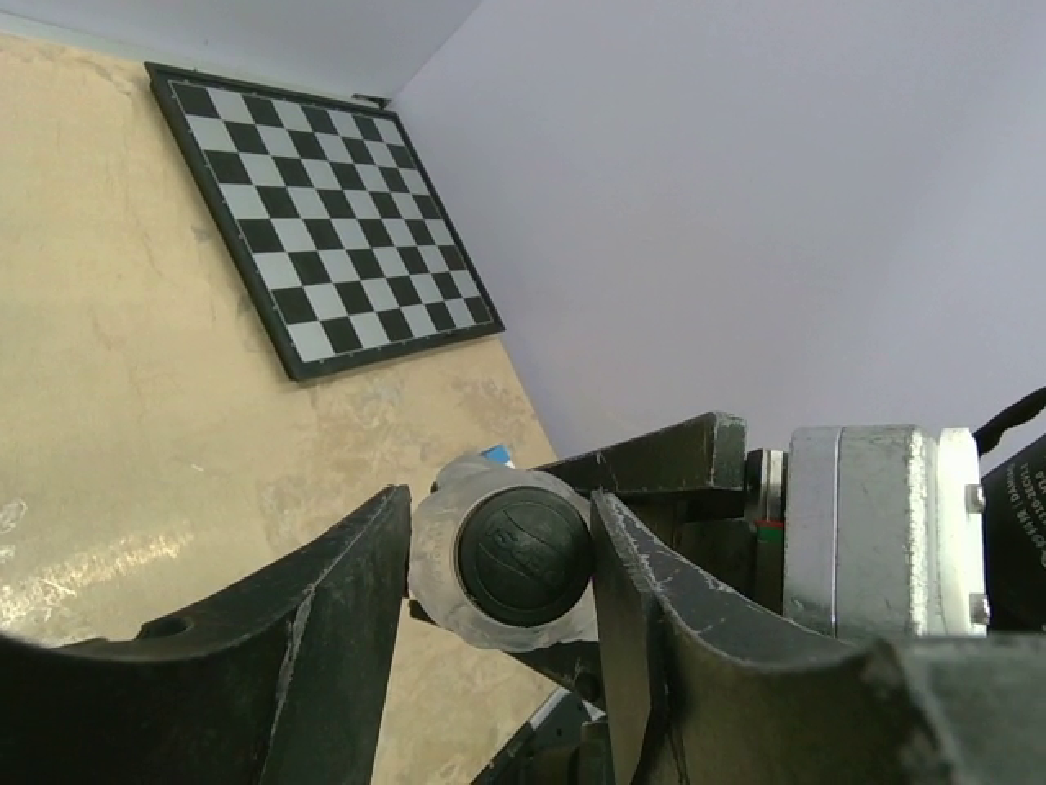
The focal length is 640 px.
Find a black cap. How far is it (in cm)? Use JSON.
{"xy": [525, 543], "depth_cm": 13.4}
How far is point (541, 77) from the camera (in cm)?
74.7
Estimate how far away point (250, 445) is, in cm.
50.5
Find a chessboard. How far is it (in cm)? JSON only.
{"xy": [353, 265], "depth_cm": 64.3}
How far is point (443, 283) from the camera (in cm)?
74.2
